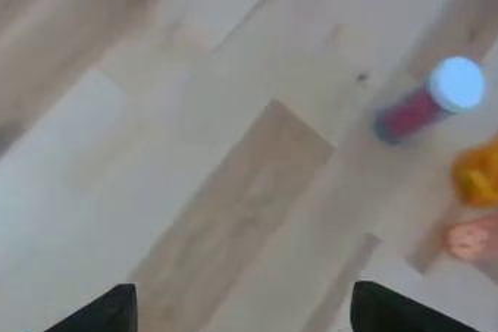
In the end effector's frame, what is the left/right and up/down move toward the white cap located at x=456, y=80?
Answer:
Right 11.2 cm, up 4.2 cm
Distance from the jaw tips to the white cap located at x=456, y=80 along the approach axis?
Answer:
~14.1 cm
